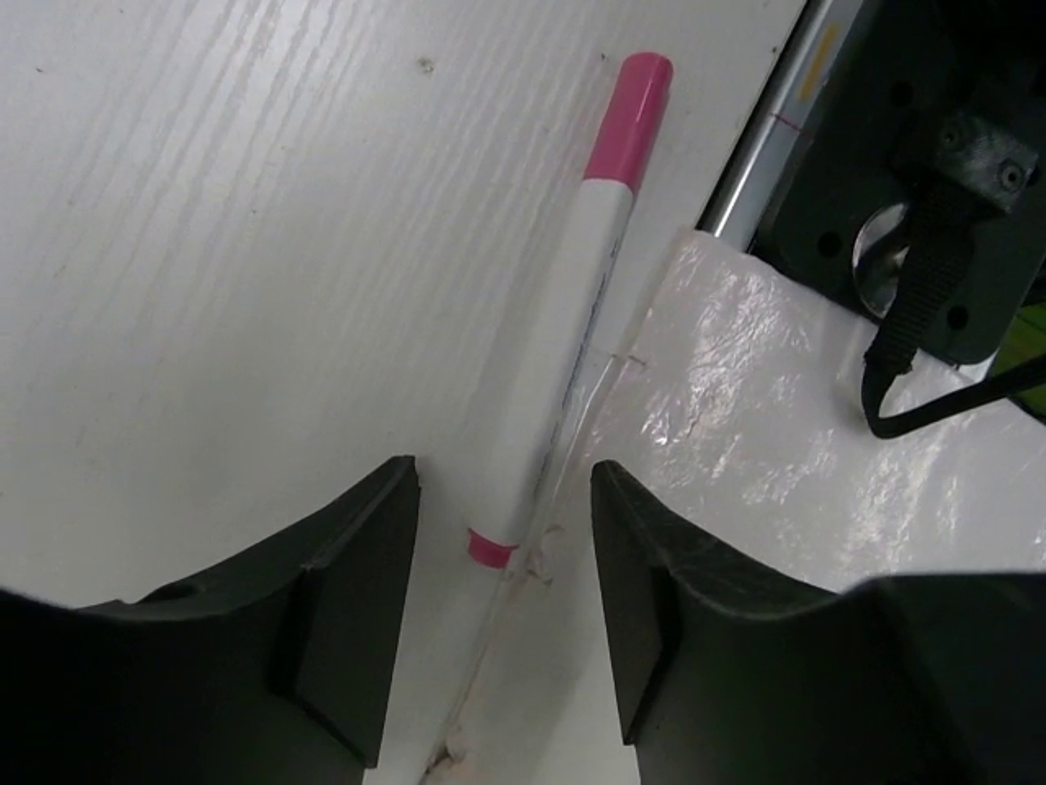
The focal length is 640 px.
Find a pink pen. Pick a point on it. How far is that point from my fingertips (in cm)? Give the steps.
Where the fingertips would meet: pixel (502, 471), depth ≈ 14.9 cm
Pink pen: pixel (510, 434), depth ≈ 15.4 cm
Ahead = object depth - fingertip depth = 15.4 - 14.9 = 0.5 cm
Right of the fingertips ≈ 0.2 cm
Down from the fingertips ≈ -0.8 cm
Distance = √(ahead² + right² + down²) = √(0.5² + 0.2² + (-0.8)²) = 1.0 cm
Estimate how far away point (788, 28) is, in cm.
15.3
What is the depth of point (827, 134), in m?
0.150
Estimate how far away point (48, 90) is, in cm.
13.1
